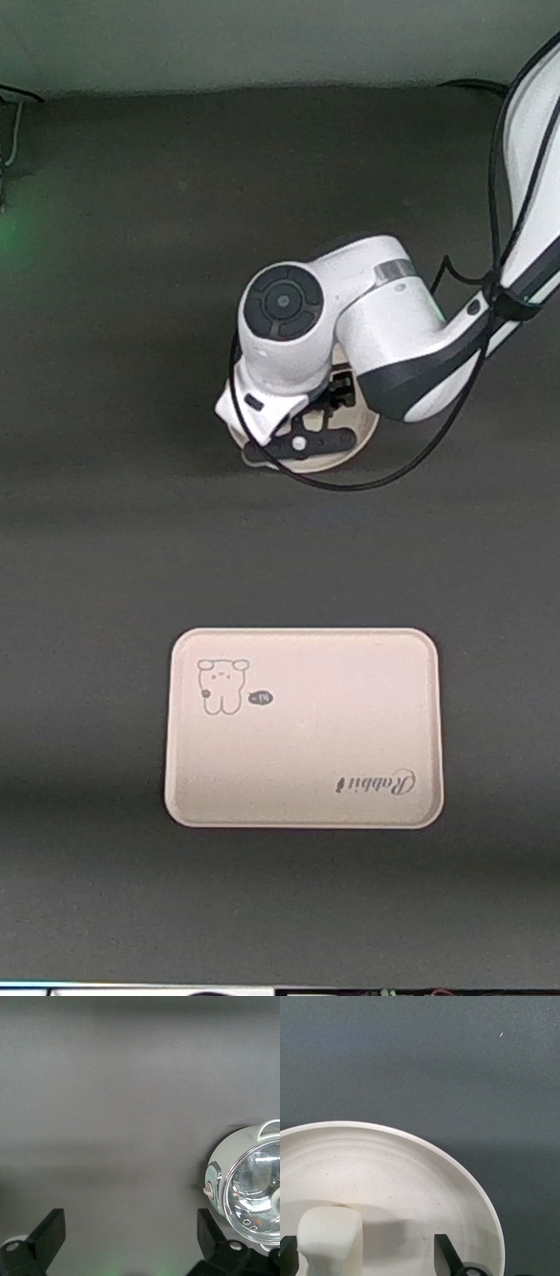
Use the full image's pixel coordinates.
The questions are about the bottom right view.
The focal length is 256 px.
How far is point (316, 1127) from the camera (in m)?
0.14
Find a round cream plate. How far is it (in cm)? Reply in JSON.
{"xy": [367, 1161], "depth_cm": 16.4}
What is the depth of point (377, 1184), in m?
0.17
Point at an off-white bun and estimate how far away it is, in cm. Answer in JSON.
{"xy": [332, 1249], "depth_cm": 14.2}
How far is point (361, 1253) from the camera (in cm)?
16.5
